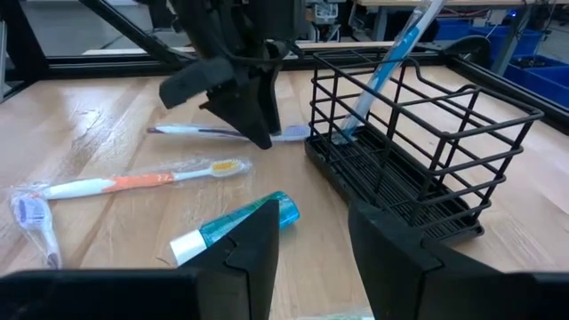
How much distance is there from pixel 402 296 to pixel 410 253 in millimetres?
11

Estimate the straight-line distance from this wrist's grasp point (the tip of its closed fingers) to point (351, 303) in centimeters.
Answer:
9.8

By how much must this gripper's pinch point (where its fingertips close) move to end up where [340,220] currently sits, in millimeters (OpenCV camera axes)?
(33, 29, 118)

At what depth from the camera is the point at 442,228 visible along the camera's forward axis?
0.666ft

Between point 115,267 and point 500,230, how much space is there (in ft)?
0.927

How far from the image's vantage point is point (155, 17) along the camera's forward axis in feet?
12.746

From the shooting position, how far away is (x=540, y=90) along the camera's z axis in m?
2.311

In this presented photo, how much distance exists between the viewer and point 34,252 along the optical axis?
20.1cm

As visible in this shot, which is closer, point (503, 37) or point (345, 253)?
point (345, 253)

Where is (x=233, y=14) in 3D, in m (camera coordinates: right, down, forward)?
(-0.047, -0.130, 0.253)

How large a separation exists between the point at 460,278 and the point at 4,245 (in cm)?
28.6

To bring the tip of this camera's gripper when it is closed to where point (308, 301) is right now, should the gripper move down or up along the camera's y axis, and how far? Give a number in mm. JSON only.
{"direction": "down", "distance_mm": 68}

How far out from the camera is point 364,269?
0.291 ft

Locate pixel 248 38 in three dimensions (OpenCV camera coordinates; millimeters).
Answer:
(-34, -113, 262)

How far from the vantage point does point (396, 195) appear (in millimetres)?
235

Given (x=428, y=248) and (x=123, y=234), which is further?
(x=123, y=234)

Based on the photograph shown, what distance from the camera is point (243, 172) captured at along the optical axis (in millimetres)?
278

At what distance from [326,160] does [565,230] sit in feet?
0.629

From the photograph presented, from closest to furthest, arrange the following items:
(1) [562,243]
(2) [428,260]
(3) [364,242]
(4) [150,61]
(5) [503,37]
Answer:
1. (2) [428,260]
2. (3) [364,242]
3. (1) [562,243]
4. (4) [150,61]
5. (5) [503,37]

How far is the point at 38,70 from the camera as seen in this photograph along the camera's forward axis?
47.2 cm

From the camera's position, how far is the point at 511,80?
252.4 centimetres

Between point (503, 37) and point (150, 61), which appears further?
point (503, 37)

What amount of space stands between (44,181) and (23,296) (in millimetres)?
300

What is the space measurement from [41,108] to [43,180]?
18.7 centimetres

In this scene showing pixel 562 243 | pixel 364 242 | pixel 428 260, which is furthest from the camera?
pixel 562 243

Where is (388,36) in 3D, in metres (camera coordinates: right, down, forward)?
(0.838, -1.017, 2.311)

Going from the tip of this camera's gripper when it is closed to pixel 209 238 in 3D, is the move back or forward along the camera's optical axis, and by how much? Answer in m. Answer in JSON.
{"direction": "forward", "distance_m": 0.079}
